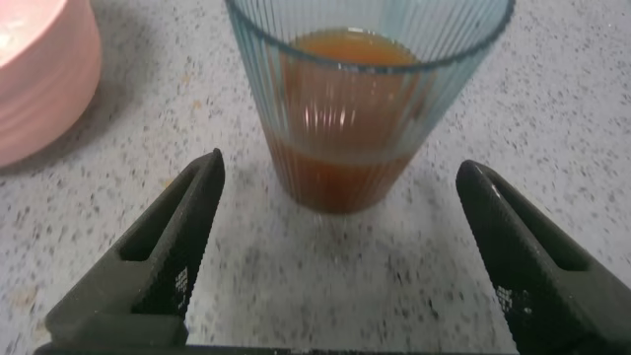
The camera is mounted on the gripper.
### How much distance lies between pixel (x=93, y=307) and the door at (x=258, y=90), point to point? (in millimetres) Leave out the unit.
can't see any door

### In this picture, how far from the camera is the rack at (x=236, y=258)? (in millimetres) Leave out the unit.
can't see any rack

### Not the pixel distance, the real one: how far is pixel (x=461, y=263) from the cup at (x=367, y=99)? (in millimetres) Leave out the unit.
114

